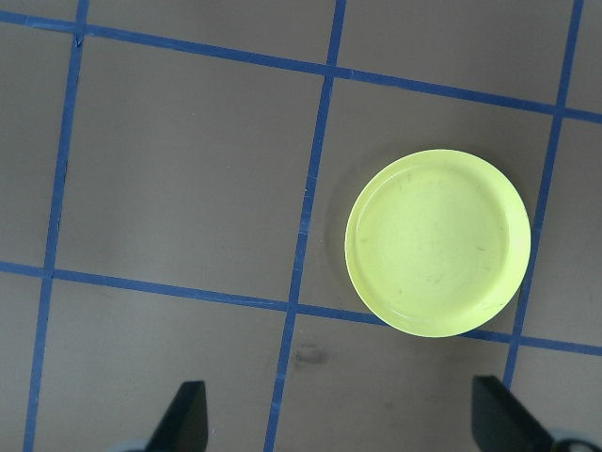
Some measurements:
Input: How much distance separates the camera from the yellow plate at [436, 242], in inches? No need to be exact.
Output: 17 inches.
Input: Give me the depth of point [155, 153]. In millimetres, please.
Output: 422 millimetres.
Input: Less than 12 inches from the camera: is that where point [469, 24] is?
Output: No.
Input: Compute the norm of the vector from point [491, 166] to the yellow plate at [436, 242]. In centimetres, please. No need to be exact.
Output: 9 centimetres.
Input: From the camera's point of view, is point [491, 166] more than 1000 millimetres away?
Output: No.
